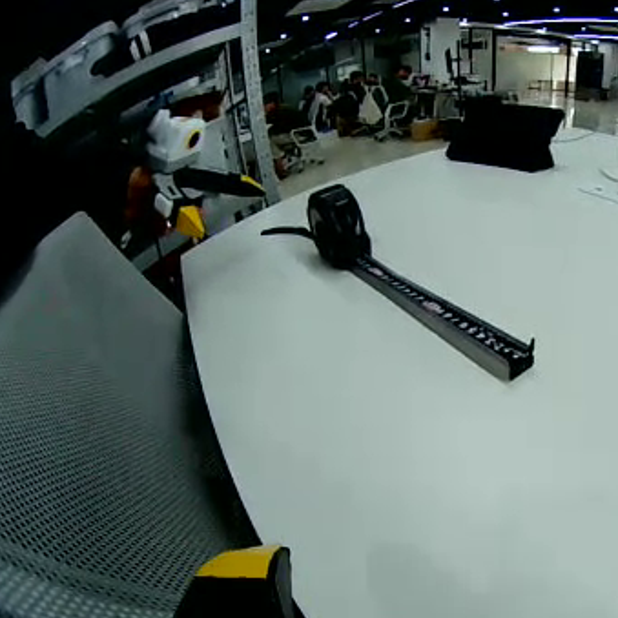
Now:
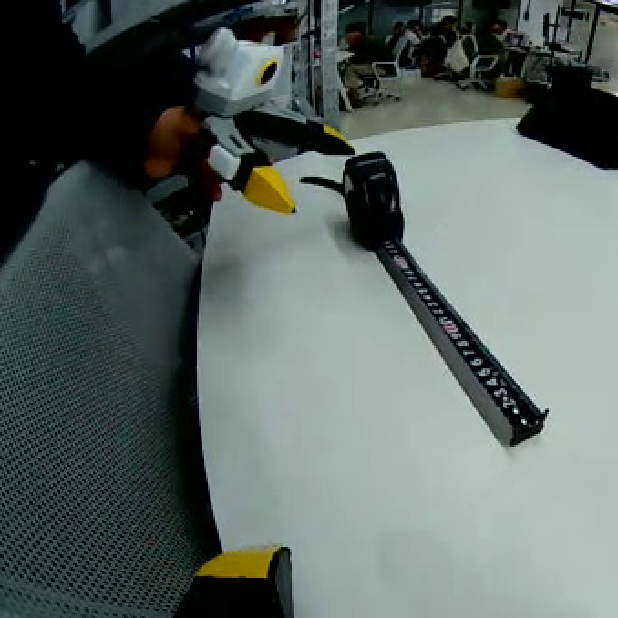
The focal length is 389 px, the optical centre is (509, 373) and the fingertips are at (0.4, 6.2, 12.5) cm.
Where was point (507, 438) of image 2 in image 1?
[505, 375]
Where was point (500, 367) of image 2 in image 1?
[484, 323]
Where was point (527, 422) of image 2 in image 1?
[519, 355]
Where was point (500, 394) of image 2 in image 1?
[490, 342]
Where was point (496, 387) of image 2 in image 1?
[485, 338]
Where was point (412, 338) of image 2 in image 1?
[400, 323]
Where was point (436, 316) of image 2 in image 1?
[418, 302]
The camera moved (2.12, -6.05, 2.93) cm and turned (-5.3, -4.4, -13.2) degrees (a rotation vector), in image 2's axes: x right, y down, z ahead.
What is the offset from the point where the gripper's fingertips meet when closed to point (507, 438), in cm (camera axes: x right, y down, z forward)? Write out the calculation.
In image 1: (505, 375)
Lens distortion: small
With the camera's turn undone = (505, 375) rotated by (5.3, 4.4, 13.2) degrees = (539, 342)
Disparity in y = 342 - 438 = -96 px
Pixels from centre = 342 - 373 = -31 px
Depth = (focal length * move down - pixels from centre * move ahead) / disparity = (389 * (-6.05) - (-31) * 2.93) / (-96) = (-2353.45 - (-90.83)) / (-96) = -2262.62 / (-96) = 23.6 cm
Right of the camera = (x - centre x) * depth / focal length = (507 - 509) * 23.6 / 389 = -0.1 cm
Down from the camera = (y - centre y) * depth / focal length = (438 - 373) * 23.6 / 389 = 3.9 cm
From the fingertips = (right, down, depth) - fingertips = (-0.1, 3.9, 23.6) - (0.4, 6.2, 12.5) = (-0.5, -2.3, 11.1) cm
Between the fingers? no
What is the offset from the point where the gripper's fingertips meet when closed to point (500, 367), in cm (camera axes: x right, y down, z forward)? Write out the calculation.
In image 1: (484, 323)
Lens distortion: small
With the camera's turn undone = (484, 323) rotated by (5.3, 4.4, 13.2) degrees = (530, 285)
Disparity in y = 285 - 367 = -82 px
Pixels from centre = 285 - 373 = -88 px
Depth = (focal length * move down - pixels from centre * move ahead) / disparity = (389 * (-6.05) - (-88) * 2.93) / (-82) = (-2353.45 - (-257.84)) / (-82) = -2095.61 / (-82) = 25.6 cm
Right of the camera = (x - centre x) * depth / focal length = (500 - 509) * 25.6 / 389 = -0.6 cm
Down from the camera = (y - centre y) * depth / focal length = (367 - 373) * 25.6 / 389 = -0.4 cm
From the fingertips = (right, down, depth) - fingertips = (-0.6, -0.4, 25.6) - (0.4, 6.2, 12.5) = (-1.0, -6.6, 13.1) cm
Between the fingers? no
